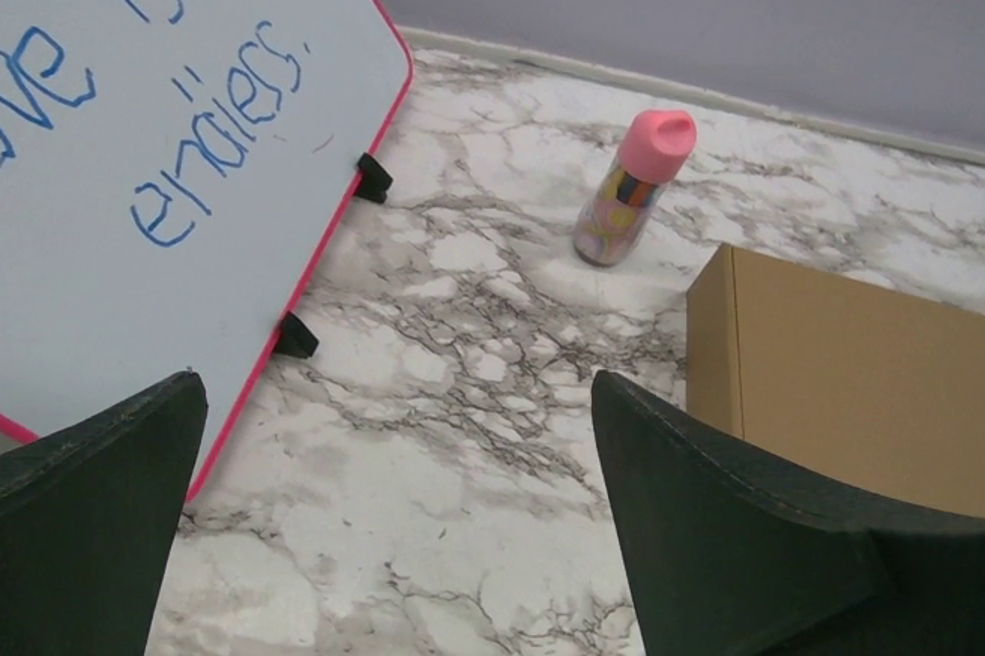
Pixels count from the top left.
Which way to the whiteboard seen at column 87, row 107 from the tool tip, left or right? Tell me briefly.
Confirmed: left.
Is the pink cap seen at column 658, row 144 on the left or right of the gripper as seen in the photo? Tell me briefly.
From what I can see, right.
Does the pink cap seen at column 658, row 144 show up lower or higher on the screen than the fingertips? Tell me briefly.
In the image, the pink cap seen at column 658, row 144 appears higher than the fingertips.
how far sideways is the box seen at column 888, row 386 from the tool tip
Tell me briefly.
Maybe 29.4 cm to the right.
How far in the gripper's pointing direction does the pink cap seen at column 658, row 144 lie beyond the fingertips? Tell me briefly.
25.4 cm ahead.
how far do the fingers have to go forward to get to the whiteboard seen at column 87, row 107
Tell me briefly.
20.2 cm from the fingertips.
